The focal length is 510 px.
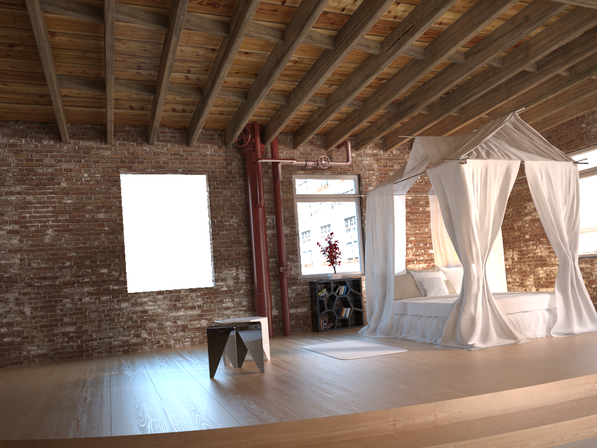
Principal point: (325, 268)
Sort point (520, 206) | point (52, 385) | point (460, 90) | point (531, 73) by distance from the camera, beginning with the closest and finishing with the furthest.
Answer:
point (52, 385), point (531, 73), point (460, 90), point (520, 206)

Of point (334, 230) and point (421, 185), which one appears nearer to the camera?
point (334, 230)

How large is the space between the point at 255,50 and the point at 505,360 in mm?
4259

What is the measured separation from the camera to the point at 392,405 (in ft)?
11.4

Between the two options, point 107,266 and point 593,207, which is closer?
point 107,266

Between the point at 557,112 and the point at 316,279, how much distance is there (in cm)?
494

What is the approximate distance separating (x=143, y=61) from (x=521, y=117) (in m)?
6.07

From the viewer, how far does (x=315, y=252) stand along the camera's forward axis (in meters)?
8.88

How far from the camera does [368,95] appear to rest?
739cm

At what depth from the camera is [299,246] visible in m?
8.76

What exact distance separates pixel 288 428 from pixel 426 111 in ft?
20.1

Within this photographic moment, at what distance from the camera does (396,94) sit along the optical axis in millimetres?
6757

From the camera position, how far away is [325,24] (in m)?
5.40

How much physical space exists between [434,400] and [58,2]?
15.1 ft

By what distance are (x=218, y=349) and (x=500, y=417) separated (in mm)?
2671

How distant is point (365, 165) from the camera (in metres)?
9.23

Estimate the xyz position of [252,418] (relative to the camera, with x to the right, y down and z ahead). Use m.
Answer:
(-0.47, 1.00, 3.42)

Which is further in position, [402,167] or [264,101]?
[402,167]

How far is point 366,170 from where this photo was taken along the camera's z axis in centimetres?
923

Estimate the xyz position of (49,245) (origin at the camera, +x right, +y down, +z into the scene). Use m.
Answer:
(-3.86, -0.32, 7.23)

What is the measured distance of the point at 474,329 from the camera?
559 cm

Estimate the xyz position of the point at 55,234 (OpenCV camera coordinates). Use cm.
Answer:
(-380, -48, 726)

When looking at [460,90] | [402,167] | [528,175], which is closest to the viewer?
[528,175]
